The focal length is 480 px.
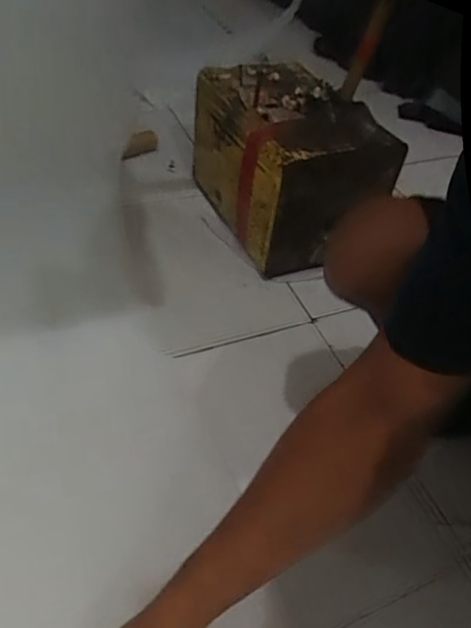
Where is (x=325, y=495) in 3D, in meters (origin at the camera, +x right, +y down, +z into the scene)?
(0.066, 0.134, 0.353)

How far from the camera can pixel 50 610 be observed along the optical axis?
28.04 inches

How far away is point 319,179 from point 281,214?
0.080 m

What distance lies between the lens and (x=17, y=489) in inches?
29.57

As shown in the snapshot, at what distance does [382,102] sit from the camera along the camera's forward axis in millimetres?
1479

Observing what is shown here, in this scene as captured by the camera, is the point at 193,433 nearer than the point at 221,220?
Yes

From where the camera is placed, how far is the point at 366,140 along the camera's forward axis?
2.492 feet

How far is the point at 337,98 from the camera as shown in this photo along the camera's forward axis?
2.656ft

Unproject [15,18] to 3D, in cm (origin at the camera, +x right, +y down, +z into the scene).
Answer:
(-11.3, -15.2, 24.6)

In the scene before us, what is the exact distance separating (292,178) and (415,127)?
885mm

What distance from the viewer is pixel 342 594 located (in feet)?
1.732

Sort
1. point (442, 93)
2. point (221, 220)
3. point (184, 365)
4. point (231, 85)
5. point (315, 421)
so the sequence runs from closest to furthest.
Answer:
point (315, 421) → point (184, 365) → point (231, 85) → point (221, 220) → point (442, 93)

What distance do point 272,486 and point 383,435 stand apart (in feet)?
0.297

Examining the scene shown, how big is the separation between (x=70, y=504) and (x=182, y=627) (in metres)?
0.451

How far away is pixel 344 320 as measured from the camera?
80.6 centimetres

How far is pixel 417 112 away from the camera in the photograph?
143.0 centimetres

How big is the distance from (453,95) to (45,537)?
153.6cm

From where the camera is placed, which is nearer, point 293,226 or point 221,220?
point 293,226

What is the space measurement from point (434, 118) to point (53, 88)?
1371 millimetres

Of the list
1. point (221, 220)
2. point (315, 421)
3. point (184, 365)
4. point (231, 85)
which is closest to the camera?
point (315, 421)

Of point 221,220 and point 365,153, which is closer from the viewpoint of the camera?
point 365,153

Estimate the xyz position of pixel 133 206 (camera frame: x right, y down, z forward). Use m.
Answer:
(-0.216, -0.228, 1.016)

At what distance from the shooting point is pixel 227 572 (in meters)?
0.360
